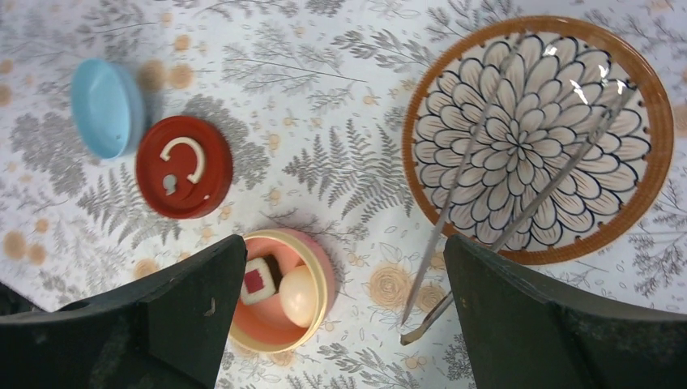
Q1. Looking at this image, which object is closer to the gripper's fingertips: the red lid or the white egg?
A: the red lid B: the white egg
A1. B

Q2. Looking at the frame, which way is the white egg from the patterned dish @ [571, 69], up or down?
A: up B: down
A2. B

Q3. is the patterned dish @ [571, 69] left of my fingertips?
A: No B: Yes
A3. A

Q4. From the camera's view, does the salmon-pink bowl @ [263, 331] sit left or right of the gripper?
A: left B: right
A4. A

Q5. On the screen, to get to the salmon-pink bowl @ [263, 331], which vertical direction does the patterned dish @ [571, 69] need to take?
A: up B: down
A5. B

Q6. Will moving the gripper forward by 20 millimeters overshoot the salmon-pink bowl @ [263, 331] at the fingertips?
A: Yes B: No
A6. B

